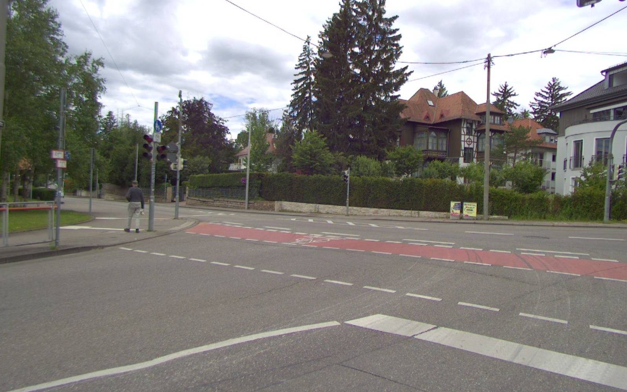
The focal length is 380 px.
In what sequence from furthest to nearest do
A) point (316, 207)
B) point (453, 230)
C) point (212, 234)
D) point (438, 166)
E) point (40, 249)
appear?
1. point (438, 166)
2. point (316, 207)
3. point (453, 230)
4. point (212, 234)
5. point (40, 249)

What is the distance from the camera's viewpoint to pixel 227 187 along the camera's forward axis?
1481 inches

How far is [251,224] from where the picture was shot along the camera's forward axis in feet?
49.6

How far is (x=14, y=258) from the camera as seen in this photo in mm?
8069

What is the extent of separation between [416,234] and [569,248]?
161 inches

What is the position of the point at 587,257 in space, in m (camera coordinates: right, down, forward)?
(6.02, 1.30, 8.53)

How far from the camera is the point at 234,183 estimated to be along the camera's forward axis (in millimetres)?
36548

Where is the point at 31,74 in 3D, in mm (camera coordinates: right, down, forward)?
(-13024, -5393, 17545)

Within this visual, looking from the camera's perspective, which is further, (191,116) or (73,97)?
(191,116)

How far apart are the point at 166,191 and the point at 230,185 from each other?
16.1 metres

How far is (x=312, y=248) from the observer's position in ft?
30.6

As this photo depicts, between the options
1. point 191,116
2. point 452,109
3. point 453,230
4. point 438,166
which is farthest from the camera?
point 191,116

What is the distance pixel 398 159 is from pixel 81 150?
1063 inches

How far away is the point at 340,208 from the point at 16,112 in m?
20.5

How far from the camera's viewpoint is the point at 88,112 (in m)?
20.1

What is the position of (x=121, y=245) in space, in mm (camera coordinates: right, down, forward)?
(-4814, 1198, 9610)

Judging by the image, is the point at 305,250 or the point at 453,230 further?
the point at 453,230

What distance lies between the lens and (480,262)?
775 cm

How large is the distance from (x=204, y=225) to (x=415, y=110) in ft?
155

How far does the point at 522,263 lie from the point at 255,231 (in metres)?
7.84

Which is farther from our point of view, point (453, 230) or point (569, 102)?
point (569, 102)

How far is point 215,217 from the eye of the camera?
1852 centimetres

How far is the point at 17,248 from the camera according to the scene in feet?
28.1
